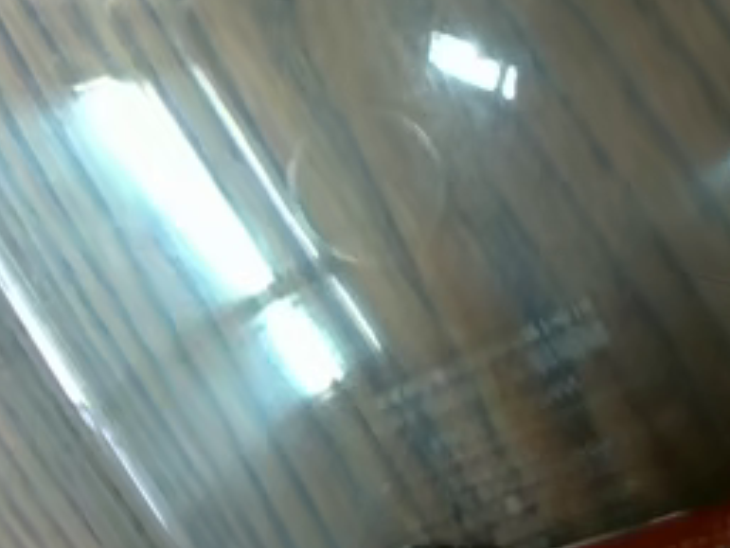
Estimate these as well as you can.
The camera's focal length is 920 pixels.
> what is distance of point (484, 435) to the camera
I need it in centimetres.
Approximately 12.7 centimetres.
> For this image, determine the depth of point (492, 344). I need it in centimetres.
Approximately 12.2 centimetres.
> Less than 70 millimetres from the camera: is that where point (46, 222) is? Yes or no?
No.
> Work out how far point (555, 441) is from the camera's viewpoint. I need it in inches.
Approximately 4.9 inches.
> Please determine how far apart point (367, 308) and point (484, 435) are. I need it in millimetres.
Approximately 24 millimetres.
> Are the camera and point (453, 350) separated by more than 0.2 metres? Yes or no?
No.
